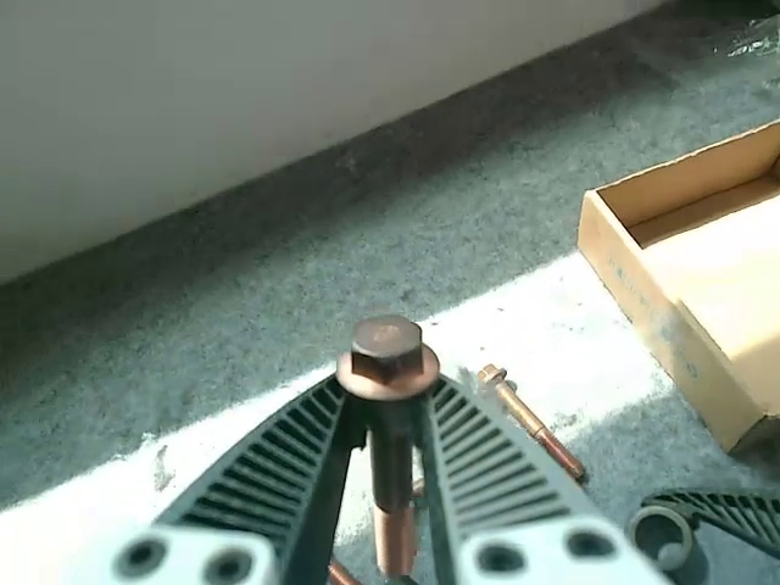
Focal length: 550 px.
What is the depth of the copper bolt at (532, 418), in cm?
29.8
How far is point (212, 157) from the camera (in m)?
0.442
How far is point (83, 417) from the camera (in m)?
0.359
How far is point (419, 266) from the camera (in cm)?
38.7
